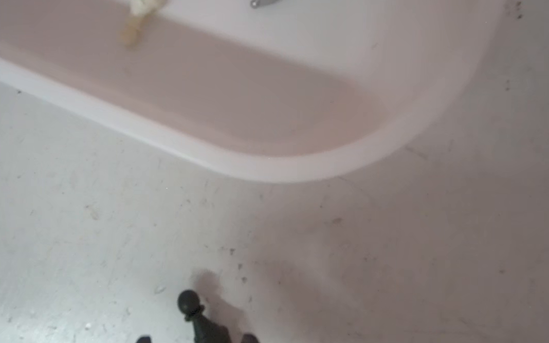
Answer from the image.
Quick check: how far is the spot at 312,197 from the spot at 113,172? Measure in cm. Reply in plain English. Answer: In the real scene, the spot at 312,197 and the spot at 113,172 are separated by 8.7 centimetres, point to point.
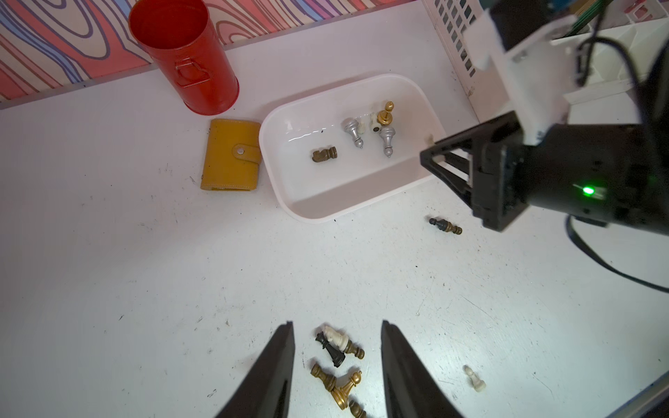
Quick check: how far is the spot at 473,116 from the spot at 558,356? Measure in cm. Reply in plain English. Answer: In the real scene, the spot at 473,116 and the spot at 558,356 are separated by 36.0 centimetres, point to point.
